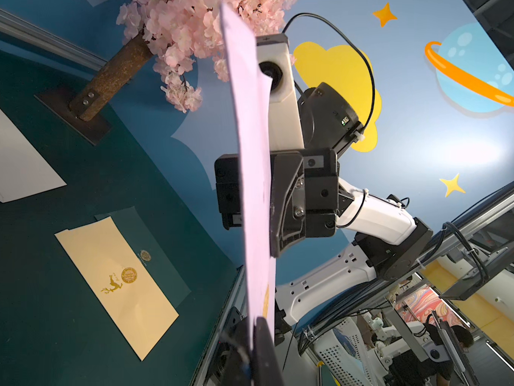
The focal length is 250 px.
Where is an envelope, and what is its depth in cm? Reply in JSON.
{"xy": [142, 312], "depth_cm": 41.8}
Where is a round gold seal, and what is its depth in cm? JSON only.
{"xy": [129, 274], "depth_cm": 44.2}
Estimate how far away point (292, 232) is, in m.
0.176
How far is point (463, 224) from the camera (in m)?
0.691
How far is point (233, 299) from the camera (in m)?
0.673
